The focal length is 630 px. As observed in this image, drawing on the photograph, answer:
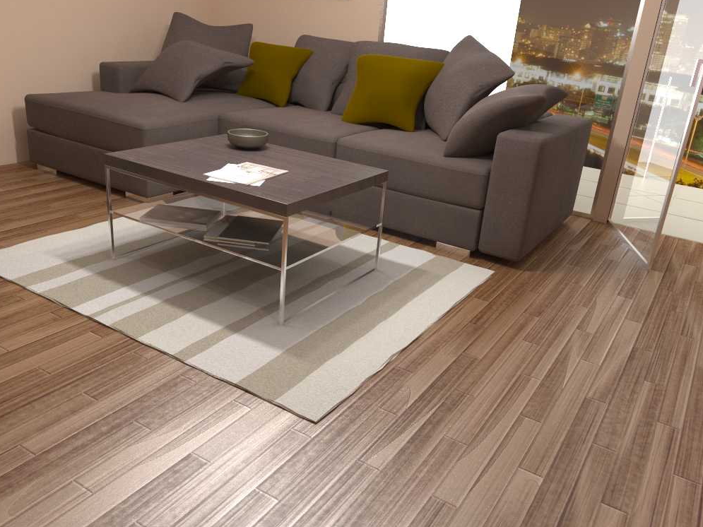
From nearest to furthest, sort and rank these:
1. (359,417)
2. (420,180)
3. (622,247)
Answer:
(359,417) → (420,180) → (622,247)

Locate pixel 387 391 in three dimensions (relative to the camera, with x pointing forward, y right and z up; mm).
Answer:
(2343, 135, -477)

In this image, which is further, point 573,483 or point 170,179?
point 170,179

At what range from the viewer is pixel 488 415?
2.25 metres

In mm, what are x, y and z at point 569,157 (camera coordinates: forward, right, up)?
(3933, 1373, 669)

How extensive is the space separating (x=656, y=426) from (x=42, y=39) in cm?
480

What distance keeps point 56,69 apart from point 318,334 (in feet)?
11.7

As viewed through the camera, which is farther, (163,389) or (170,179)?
(170,179)

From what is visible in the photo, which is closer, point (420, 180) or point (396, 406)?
point (396, 406)

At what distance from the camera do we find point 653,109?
4025 mm

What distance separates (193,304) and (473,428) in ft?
4.51

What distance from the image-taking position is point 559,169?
377 centimetres

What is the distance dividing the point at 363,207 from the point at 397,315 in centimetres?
124

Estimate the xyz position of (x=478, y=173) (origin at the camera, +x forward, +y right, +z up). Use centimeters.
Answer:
(352, 72, 51)

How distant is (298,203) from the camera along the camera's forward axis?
2.59 m

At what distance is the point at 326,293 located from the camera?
3.08 meters

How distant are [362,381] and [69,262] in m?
1.71

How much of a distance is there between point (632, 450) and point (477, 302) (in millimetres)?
1150

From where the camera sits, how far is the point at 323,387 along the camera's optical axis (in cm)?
231

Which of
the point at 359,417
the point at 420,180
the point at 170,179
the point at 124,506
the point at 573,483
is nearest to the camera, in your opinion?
the point at 124,506

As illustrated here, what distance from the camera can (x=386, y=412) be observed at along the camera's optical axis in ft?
7.26

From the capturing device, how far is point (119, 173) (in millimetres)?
4171

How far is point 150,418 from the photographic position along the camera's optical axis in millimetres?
2075
